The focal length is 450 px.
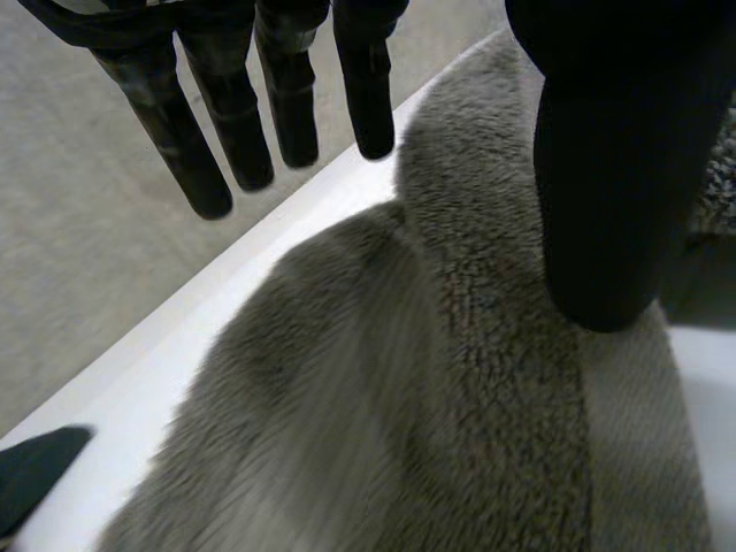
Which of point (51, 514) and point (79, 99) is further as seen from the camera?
point (79, 99)

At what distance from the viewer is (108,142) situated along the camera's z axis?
20.30 inches

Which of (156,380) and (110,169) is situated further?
(110,169)

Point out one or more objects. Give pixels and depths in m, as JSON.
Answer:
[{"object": "bench", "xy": [150, 358], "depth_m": 0.359}]

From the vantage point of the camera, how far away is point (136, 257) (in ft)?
1.755

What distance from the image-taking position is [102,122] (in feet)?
1.678

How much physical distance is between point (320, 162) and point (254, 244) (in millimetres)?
222

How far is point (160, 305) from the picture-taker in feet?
1.781

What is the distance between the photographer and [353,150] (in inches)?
25.37

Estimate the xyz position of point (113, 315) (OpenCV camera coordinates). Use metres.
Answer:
(-0.298, 0.042, 0.523)

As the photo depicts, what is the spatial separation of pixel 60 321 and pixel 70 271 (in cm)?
5.6

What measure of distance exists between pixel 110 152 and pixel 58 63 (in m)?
0.101

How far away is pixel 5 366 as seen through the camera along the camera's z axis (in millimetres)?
467

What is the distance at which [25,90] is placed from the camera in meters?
0.471

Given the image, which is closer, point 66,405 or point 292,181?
point 66,405

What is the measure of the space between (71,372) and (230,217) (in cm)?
25.7

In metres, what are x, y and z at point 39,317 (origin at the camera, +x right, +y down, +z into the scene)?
(-0.356, 0.041, 0.483)

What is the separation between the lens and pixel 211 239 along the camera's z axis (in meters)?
0.584
